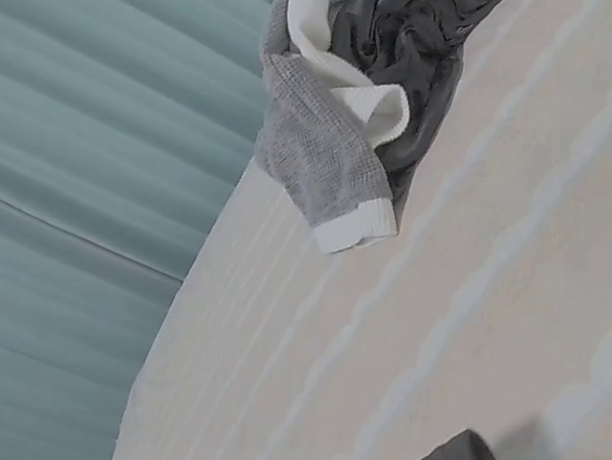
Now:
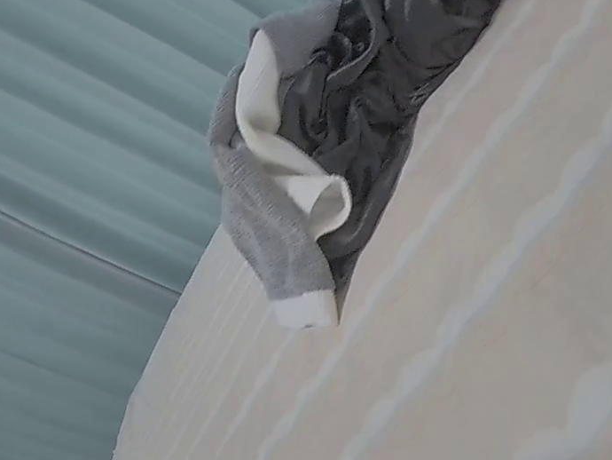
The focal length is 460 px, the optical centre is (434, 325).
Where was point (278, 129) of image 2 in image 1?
[329, 47]
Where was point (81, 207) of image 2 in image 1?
[83, 194]
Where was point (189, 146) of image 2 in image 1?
[193, 131]
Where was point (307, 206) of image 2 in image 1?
[364, 116]
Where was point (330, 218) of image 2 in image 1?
[387, 129]
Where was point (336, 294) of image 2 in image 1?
[394, 204]
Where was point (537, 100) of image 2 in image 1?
[605, 1]
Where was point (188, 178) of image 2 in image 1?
[192, 164]
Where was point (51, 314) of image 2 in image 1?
[52, 306]
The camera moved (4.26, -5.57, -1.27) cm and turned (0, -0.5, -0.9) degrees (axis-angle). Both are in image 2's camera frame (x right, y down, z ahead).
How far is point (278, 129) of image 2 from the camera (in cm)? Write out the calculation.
Same point in image 1: (329, 47)
Lens distortion: too large to triangulate
Depth by eye ≈ 29.9 cm
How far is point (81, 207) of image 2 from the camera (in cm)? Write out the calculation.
Same point in image 1: (83, 194)
Lens distortion: too large to triangulate
Depth by eye ≈ 132.4 cm
